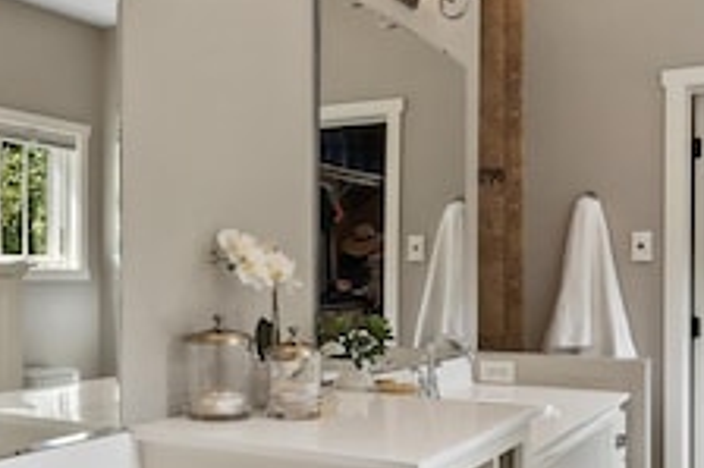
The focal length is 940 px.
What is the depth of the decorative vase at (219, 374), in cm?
186.8
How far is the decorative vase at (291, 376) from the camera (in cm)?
187.6
